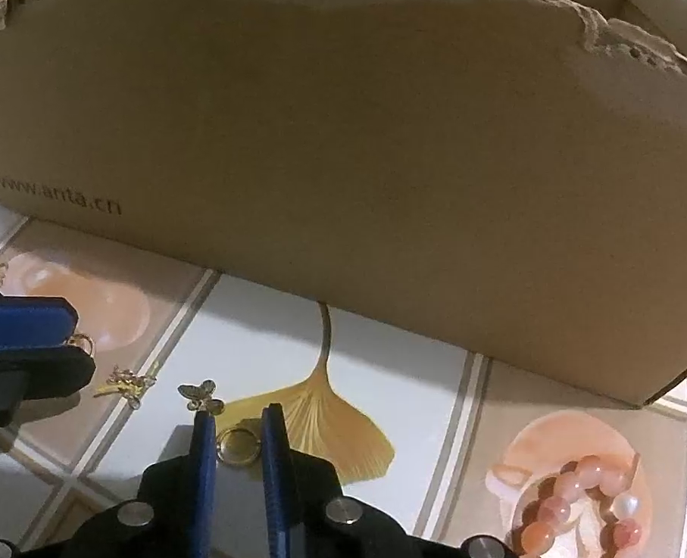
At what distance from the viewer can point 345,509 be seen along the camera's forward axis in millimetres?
77

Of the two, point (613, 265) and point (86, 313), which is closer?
point (613, 265)

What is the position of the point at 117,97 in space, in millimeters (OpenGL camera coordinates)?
(-57, 50, -106)

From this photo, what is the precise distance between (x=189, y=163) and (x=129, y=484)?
9.2 cm

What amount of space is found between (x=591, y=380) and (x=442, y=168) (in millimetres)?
91

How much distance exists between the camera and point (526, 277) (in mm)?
117

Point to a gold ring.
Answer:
[236, 445]

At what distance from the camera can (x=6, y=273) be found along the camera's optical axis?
0.15 meters

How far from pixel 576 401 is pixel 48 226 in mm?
216

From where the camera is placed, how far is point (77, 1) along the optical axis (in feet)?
0.27

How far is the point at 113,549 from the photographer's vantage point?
2.34 inches

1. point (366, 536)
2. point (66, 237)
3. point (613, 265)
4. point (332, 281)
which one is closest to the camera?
point (366, 536)

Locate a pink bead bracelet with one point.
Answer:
(581, 531)

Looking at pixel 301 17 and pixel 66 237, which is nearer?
pixel 301 17

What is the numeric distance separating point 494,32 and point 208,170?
82 mm

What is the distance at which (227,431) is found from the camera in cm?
12.4

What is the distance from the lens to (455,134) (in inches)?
3.63

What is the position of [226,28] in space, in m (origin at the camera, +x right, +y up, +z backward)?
(-0.021, 0.053, -0.085)

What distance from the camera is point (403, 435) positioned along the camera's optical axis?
129mm

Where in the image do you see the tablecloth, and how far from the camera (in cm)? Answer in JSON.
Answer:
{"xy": [429, 417], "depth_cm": 13.3}
